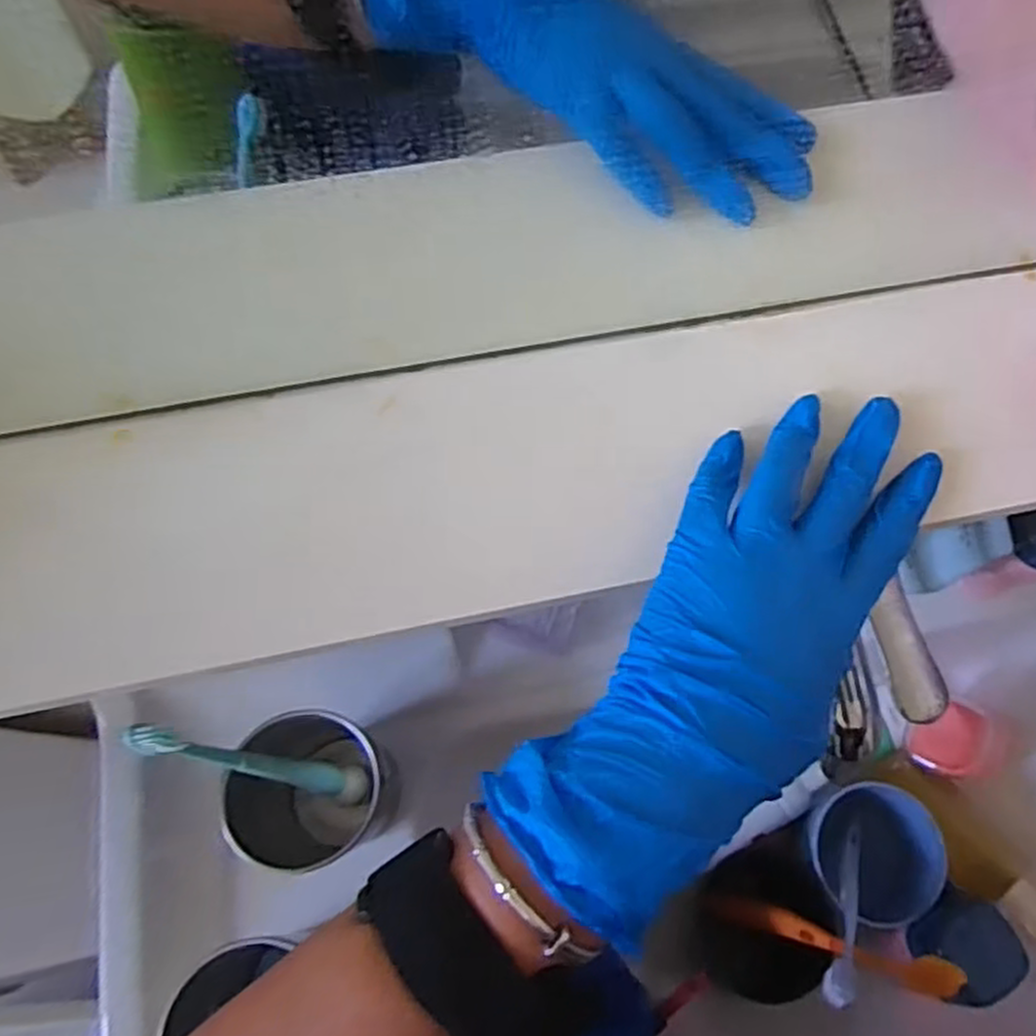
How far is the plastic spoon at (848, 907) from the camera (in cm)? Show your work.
Edges: (849, 824), (842, 1009)
Actual size across the line of sight: about 11.8 cm
Size in pixels = sqrt((849 - 842)^2 + (1009 - 824)^2) = 185 px
Focal length: about 780 px
Distance = focal length * actual size / size in pixels = 780 * 11.8 / 185 = 49.8 cm
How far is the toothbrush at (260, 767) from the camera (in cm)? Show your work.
Edges: (123, 738), (369, 790)
Actual size across the line of sight: about 12.9 cm
Size in pixels = sqrt((369 - 123)^2 + (790 - 738)^2) = 251 px
Distance = focal length * actual size / size in pixels = 780 * 12.9 / 251 = 40.1 cm
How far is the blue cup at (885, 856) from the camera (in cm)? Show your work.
Edges: (877, 782), (877, 929)
Actual size across the line of sight: about 10.1 cm
Size in pixels = 929 - 782 = 147 px
Distance = focal length * actual size / size in pixels = 780 * 10.1 / 147 = 53.6 cm
